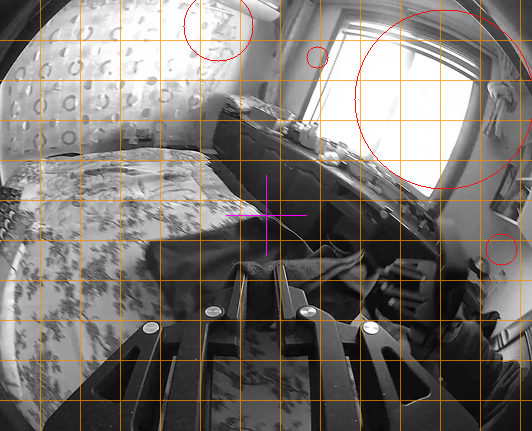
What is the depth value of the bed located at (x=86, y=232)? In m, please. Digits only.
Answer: 0.25
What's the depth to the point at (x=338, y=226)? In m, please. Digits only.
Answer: 1.59
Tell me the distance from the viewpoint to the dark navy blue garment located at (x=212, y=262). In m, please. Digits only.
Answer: 0.28
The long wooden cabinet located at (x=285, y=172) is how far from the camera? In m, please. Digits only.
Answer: 1.51
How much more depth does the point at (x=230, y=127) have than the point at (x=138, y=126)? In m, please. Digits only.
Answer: 0.38
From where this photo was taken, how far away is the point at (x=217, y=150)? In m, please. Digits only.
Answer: 2.07
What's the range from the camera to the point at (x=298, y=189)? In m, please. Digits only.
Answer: 1.45
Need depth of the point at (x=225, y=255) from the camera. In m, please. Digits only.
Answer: 0.29
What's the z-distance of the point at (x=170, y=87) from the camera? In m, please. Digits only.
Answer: 1.43
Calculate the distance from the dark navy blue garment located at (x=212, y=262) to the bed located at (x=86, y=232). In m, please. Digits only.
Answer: 0.22
